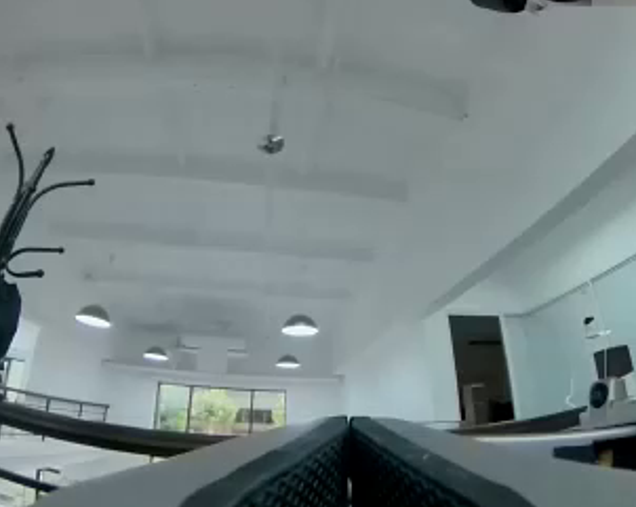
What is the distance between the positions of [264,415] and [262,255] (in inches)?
148.54

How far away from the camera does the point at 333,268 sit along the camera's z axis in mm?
5824

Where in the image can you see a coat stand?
(7,257)

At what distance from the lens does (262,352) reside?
723.3 centimetres

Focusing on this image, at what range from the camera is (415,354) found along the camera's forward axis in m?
4.400

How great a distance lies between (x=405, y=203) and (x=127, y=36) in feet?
12.648

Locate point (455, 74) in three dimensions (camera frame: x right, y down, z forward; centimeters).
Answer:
(132.0, -178.2, 273.0)

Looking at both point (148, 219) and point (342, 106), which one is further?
point (148, 219)

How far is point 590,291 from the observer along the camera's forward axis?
334.0 cm

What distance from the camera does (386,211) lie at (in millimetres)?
4626

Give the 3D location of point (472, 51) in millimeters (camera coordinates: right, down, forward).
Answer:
(1398, -1908, 2484)

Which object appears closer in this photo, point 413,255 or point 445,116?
point 445,116

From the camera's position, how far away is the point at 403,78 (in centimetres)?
284.5

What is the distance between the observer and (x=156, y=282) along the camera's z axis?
19.904 ft

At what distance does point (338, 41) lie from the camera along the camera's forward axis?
8.380ft

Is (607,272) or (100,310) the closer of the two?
(607,272)

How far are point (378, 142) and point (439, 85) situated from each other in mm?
956

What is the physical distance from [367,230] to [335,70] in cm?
273.1
